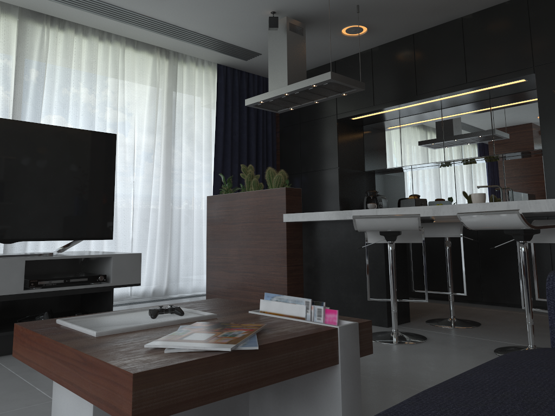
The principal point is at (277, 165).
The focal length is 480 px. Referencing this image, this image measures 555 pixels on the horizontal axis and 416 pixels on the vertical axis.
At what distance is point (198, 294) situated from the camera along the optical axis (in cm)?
498

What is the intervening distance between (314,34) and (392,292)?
2.79m

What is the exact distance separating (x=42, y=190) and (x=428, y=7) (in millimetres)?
3391

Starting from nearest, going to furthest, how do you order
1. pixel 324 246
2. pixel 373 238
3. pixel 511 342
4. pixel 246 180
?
1. pixel 511 342
2. pixel 373 238
3. pixel 324 246
4. pixel 246 180

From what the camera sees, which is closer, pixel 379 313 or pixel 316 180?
pixel 379 313

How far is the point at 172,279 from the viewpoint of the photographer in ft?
16.0

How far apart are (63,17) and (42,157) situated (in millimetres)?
1965

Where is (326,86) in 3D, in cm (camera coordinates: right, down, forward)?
(40, -64, 394)

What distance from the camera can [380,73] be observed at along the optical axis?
16.3ft

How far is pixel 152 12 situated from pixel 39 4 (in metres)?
0.91

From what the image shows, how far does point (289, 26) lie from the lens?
440cm

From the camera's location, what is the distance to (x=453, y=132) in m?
4.83

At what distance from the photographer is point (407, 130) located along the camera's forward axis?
521 centimetres

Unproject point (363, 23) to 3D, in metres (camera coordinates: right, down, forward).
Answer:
(0.81, -1.33, 4.48)

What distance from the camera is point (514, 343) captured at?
2.62m

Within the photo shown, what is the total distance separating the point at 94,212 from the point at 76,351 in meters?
2.02

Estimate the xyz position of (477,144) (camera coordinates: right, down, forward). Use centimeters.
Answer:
(194, -20, 463)

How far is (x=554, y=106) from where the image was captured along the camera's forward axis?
147 inches

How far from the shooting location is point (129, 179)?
4.67 m

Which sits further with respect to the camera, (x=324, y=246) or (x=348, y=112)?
(x=348, y=112)

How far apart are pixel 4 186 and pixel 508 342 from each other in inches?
116

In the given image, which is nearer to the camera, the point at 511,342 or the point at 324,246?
the point at 511,342

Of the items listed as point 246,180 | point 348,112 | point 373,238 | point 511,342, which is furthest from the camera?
point 348,112
